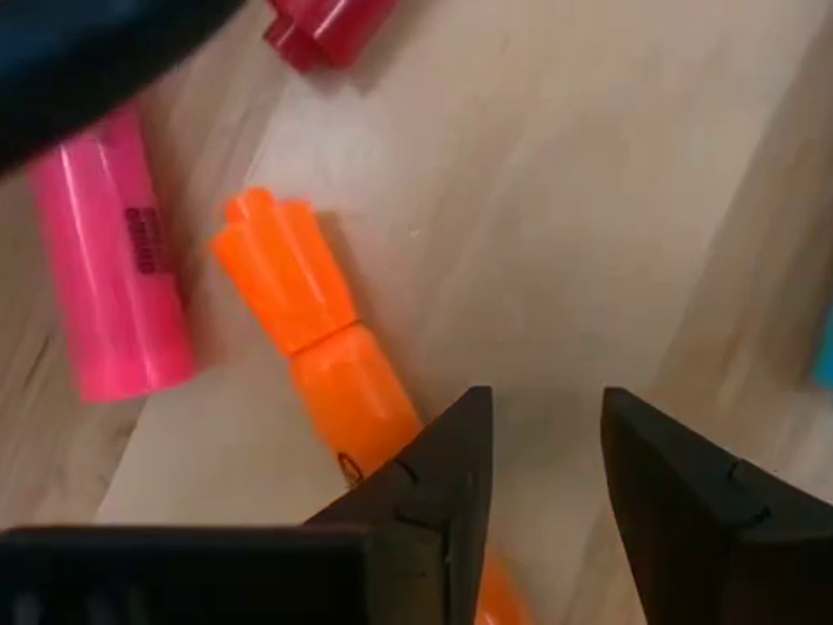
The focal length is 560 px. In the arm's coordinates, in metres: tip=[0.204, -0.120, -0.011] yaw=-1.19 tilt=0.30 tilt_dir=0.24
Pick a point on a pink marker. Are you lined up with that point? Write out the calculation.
Pink marker: at (110, 261)
Going straight down, the gripper lands at: (549, 411)
Error right in the image ≈ -0.077 m
Error up in the image ≈ 0.030 m
Image right, in the arm's axes = (cos(yaw), sin(yaw)) = (cos(-1.19), sin(-1.19)) = (0.372, -0.928)
Image up, in the arm's axes = (-sin(yaw), cos(yaw)) = (0.928, 0.372)
Move = error right * image right + error up * image up = -0.077 * (0.372, -0.928) + 0.030 * (0.928, 0.372) = (-0.001, 0.083) m
Goal = tip + move = (0.204, -0.120) + (-0.001, 0.083) = (0.203, -0.037) m
Distance to move = sqrt((-0.001)^2 + 0.083^2) = 0.083 m
Lined up (within 0.02 m)? 0.083 >= 0.02, so no
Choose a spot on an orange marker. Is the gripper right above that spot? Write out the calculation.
Orange marker: at (316, 339)
Going straight down, the gripper lands at: (549, 411)
Error right in the image ≈ -0.043 m
Error up in the image ≈ 0.016 m
Image right, in the arm's axes = (cos(yaw), sin(yaw)) = (cos(-1.19), sin(-1.19)) = (0.372, -0.928)
Image up, in the arm's axes = (-sin(yaw), cos(yaw)) = (0.928, 0.372)
Move = error right * image right + error up * image up = -0.043 * (0.372, -0.928) + 0.016 * (0.928, 0.372) = (-0.001, 0.046) m
Goal = tip + move = (0.204, -0.120) + (-0.001, 0.046) = (0.203, -0.074) m
Distance to move = sqrt((-0.001)^2 + 0.046^2) = 0.046 m
Lined up (within 0.02 m)? 0.046 >= 0.02, so no
